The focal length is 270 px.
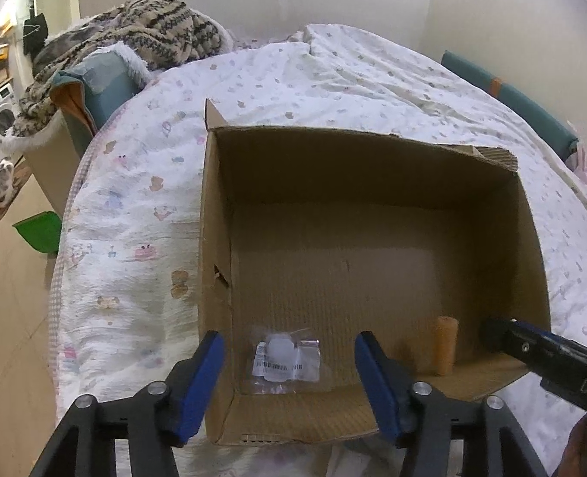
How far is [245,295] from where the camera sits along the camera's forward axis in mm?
218

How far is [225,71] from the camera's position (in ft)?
1.983

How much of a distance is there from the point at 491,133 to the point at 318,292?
82.0 cm

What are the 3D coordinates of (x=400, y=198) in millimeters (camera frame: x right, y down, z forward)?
(107, -42, 251)

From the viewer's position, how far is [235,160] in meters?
0.180

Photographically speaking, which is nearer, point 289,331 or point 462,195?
point 289,331

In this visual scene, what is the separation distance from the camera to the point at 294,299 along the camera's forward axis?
0.221 m

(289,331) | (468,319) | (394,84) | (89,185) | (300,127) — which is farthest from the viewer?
(394,84)

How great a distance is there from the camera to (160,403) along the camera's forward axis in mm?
62

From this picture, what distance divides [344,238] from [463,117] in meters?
0.737

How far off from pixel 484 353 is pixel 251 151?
0.992 ft

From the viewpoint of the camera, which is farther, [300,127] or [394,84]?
[394,84]

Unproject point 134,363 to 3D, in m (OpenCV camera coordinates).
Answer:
(-0.139, 0.105, 0.182)

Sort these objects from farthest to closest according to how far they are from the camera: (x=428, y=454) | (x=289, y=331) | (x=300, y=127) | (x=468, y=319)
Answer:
(x=468, y=319) > (x=289, y=331) > (x=300, y=127) > (x=428, y=454)

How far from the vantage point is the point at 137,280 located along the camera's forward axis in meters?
0.225

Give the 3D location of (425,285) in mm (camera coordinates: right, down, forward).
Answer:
(132, 44, 240)

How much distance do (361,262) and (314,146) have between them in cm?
11.9

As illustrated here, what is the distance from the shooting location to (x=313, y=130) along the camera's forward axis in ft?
0.524

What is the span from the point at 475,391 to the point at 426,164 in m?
0.176

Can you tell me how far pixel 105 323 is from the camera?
7.55 inches

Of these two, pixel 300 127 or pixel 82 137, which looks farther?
pixel 82 137

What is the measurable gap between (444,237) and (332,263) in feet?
0.456

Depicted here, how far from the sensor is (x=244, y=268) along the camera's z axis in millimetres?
227
